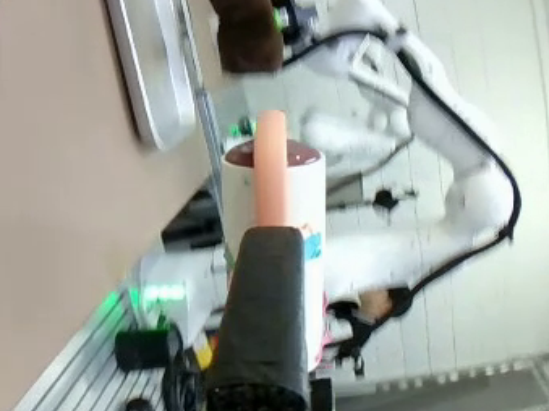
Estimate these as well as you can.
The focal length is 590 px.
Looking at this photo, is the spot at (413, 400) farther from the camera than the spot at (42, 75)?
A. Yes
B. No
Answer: A. Yes
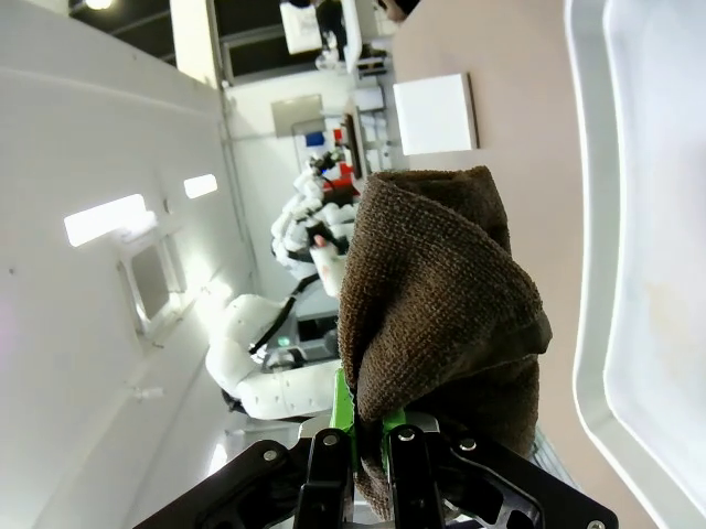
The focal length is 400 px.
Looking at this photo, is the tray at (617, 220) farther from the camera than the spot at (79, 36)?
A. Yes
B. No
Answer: B. No
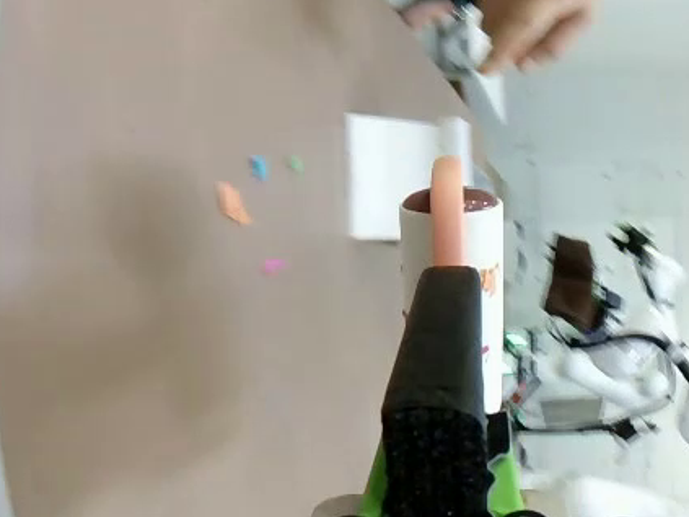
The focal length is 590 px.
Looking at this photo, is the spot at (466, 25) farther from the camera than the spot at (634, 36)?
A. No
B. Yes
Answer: A. No
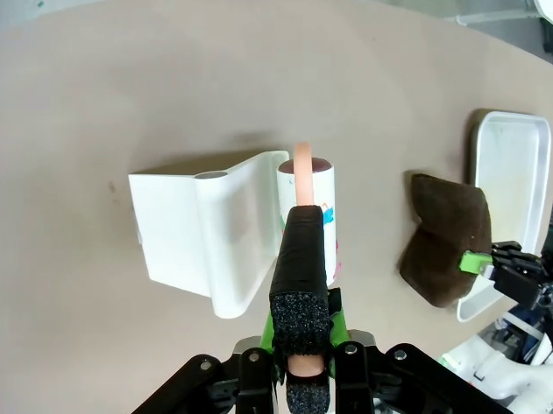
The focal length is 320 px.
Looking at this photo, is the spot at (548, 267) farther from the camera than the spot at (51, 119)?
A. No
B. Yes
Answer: B. Yes
